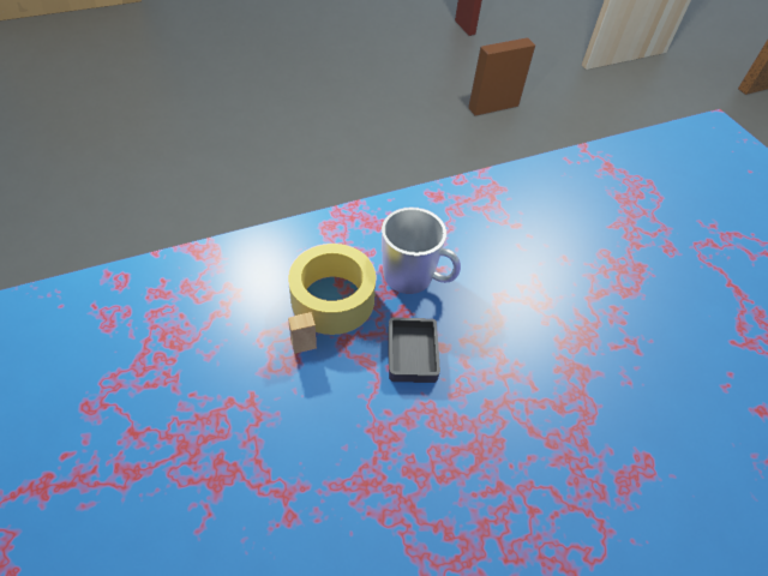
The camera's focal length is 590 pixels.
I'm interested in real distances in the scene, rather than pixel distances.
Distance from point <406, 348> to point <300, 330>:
13.2 cm
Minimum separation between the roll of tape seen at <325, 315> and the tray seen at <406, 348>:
2.9 cm
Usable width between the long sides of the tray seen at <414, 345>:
5.1 cm
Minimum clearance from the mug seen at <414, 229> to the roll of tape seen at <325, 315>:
1.7 cm
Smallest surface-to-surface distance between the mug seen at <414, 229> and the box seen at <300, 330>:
12.0 cm
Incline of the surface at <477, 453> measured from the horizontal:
0 deg
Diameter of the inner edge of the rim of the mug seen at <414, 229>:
7.3 cm
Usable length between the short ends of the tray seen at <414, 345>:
7.2 cm
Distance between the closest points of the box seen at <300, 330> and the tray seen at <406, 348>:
8.7 cm
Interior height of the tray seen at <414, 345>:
1.5 cm
